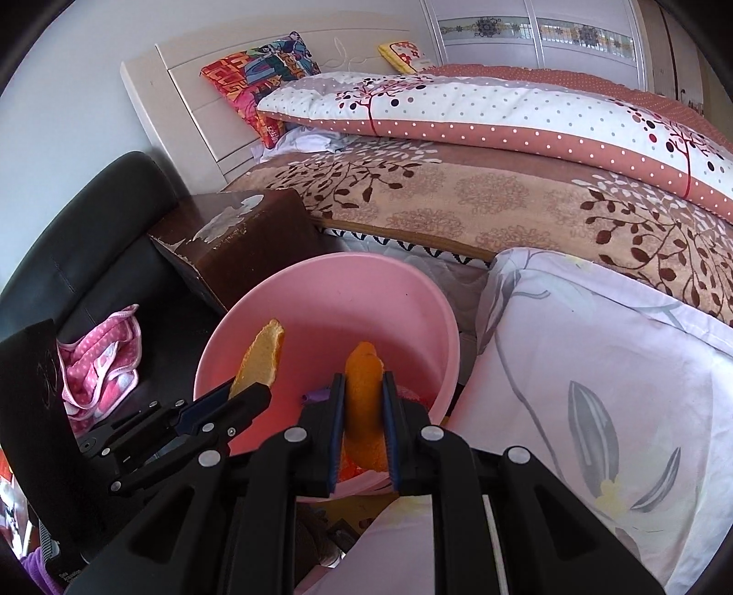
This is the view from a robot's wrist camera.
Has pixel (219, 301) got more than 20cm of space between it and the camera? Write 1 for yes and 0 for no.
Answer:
1
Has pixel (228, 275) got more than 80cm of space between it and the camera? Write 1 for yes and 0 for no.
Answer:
0
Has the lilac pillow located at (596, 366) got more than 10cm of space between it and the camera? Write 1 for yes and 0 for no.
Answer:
1
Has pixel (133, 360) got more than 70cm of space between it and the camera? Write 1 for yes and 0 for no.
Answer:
0
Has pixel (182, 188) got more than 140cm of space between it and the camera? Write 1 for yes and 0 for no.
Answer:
0
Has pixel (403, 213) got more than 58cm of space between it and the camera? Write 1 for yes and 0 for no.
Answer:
0
